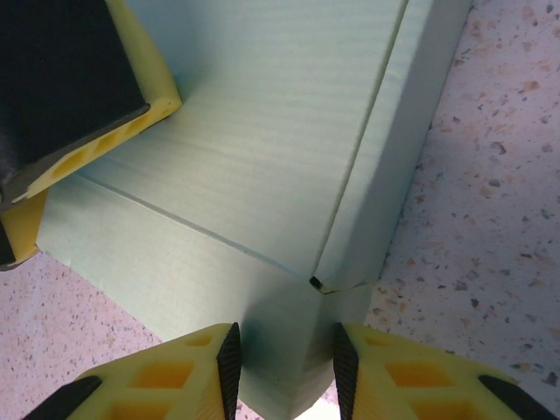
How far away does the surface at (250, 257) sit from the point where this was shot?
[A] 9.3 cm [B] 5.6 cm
A
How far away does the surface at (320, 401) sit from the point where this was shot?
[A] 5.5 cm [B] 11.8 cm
B
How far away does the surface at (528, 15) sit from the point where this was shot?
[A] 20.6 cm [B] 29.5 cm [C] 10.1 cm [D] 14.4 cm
C
